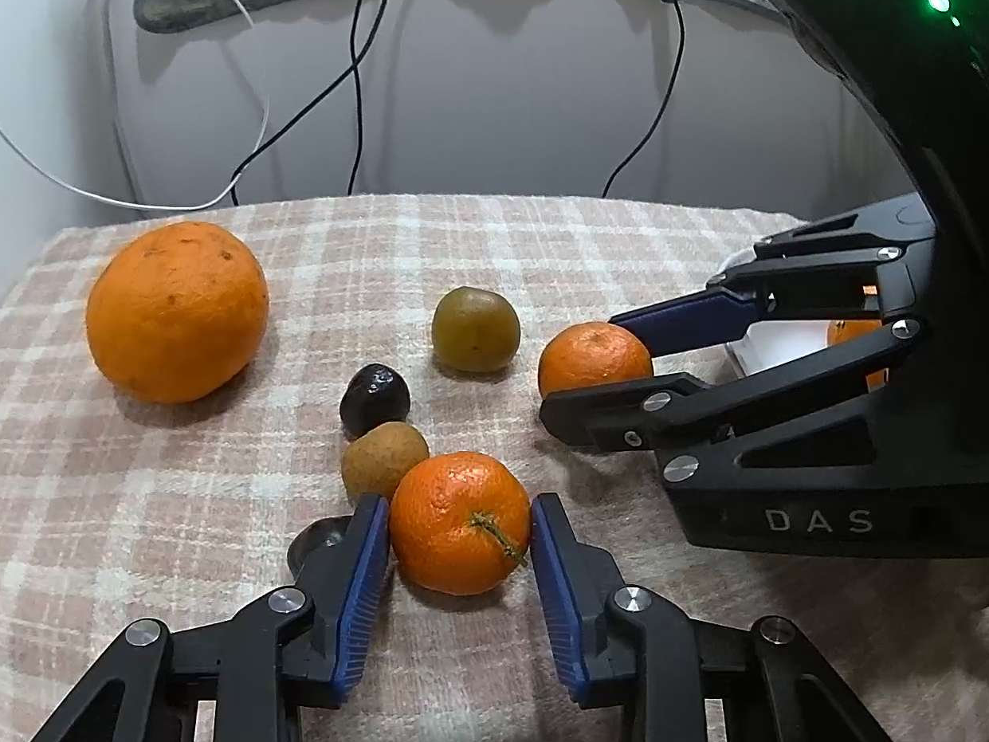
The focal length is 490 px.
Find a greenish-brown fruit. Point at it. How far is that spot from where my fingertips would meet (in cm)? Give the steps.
Where the fingertips would meet: at (459, 509), depth ≈ 13.1 cm
Greenish-brown fruit: at (475, 331), depth ≈ 17.0 cm
Ahead = object depth - fingertip depth = 17.0 - 13.1 = 3.9 cm
Right of the fingertips ≈ 0.5 cm
Down from the fingertips ≈ -5.2 cm
Distance = √(ahead² + right² + down²) = √(3.9² + 0.5² + (-5.2)²) = 6.5 cm
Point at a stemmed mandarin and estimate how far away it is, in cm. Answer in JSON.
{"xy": [455, 516], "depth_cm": 10.9}
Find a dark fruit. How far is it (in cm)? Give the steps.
Position in the image: (372, 398)
Edge pixels: (338, 411), (407, 384)
Apparent size = √((407 - 338)² + (411 - 384)²) = 74 px
Real size ≈ 2.4 cm
Distance from the camera = focal length × real size / apparent size = 490 × 2.4 / 74 = 15.9 cm
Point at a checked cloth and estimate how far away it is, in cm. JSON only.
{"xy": [71, 505], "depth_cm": 12.9}
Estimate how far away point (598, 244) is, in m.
0.259
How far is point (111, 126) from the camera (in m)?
0.324
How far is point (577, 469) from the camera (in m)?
0.160
